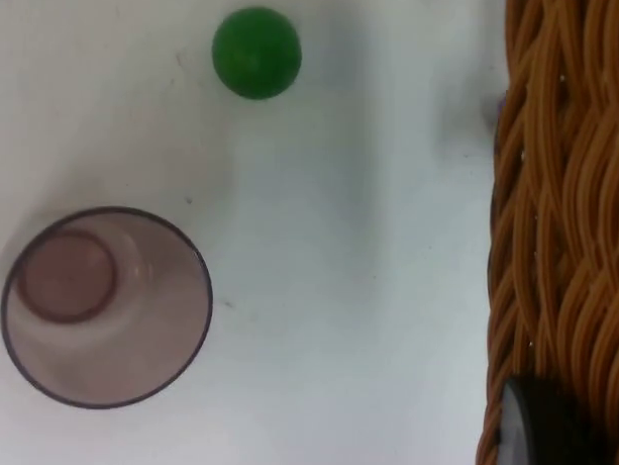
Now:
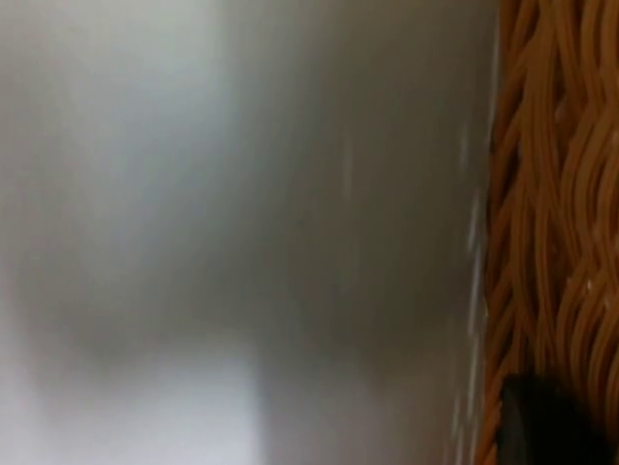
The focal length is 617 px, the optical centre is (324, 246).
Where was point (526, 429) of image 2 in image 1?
on the gripper
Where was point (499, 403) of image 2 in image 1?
on the gripper
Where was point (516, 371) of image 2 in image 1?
on the gripper
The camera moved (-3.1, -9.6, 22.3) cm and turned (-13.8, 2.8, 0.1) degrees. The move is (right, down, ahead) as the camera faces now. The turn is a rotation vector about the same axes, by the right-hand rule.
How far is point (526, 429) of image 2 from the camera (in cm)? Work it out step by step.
Same point in image 1: it moves with the camera, so can't triangulate
Estimated depth ≈ 11.4 cm
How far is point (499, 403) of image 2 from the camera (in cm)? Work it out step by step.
Same point in image 1: it moves with the camera, so can't triangulate
Estimated depth ≈ 13.4 cm
